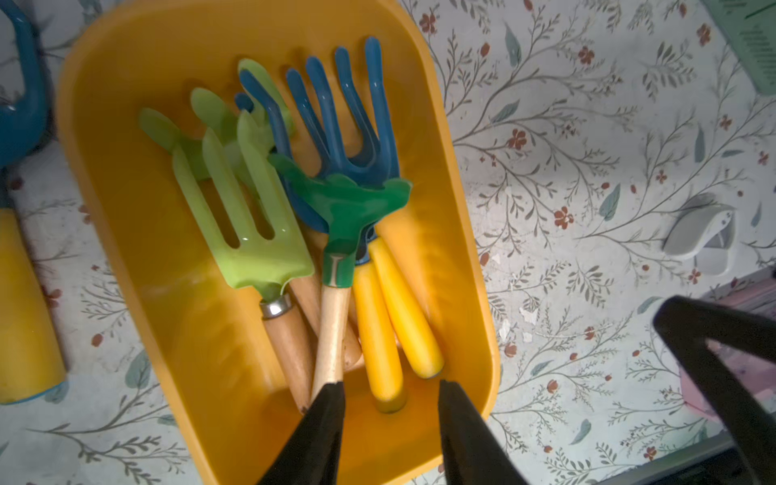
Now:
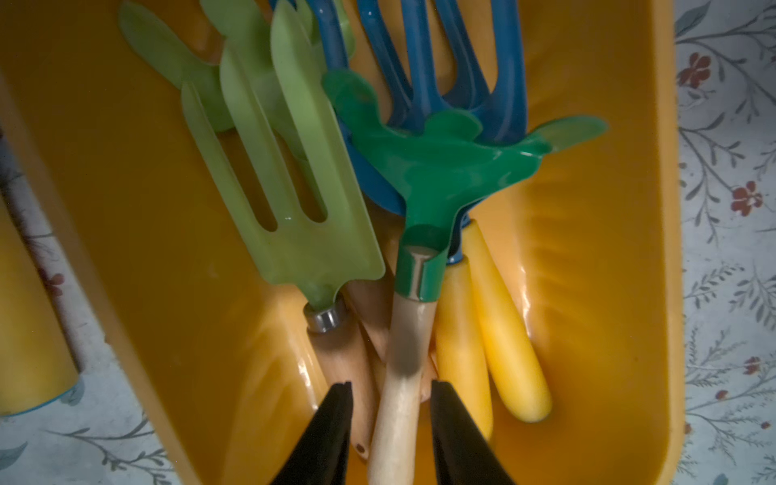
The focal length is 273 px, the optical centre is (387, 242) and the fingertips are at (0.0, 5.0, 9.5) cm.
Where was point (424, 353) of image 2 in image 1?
[343, 324]
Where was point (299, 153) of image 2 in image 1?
[255, 194]
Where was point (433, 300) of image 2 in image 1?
[347, 287]
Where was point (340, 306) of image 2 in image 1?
[285, 297]
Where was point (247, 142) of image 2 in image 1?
[219, 187]
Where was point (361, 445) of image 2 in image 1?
[304, 407]
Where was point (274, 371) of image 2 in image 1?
[236, 354]
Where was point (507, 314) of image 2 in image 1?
[406, 300]
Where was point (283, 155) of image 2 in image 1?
[243, 195]
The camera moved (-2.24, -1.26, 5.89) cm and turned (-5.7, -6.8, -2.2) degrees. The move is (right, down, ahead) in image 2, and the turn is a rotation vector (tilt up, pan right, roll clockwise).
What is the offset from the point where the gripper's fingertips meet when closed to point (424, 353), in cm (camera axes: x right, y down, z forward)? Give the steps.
In image 1: (343, 324)
Lens distortion: small
Corrected for the turn = (343, 324) rotated by (5.7, 6.8, 2.2) degrees = (374, 293)
Disparity in y = 293 - 353 = -60 px
Pixels from centre = 293 - 242 = 51 px
Depth = (focal length * move down - pixels from centre * move ahead) / disparity = (273 * (-1.26) - 51 * 5.89) / (-60) = (-343.98 - 300.39) / (-60) = -644.37 / (-60) = 10.7 cm
Right of the camera ~ 1.5 cm
Down from the camera ~ 4.1 cm
Offset = (right, down, depth) - fingertips = (1.5, 4.1, 10.7) - (0.0, 5.0, 9.5) = (1.5, -0.9, 1.2) cm
Would the fingertips close on that exact spot? maybe
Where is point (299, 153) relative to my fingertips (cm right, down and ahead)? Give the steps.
In image 1: (255, 194)
Lens distortion: small, but non-square pixels can throw off triangulation
Depth by eye ~ 10.6 cm
Right of the camera ~ -3.4 cm
Down from the camera ~ -3.2 cm
Offset = (right, down, depth) - fingertips = (-3.4, -3.2, 10.6) - (0.0, 5.0, 9.5) = (-3.4, -8.2, 1.1) cm
Would the fingertips close on that exact spot? no
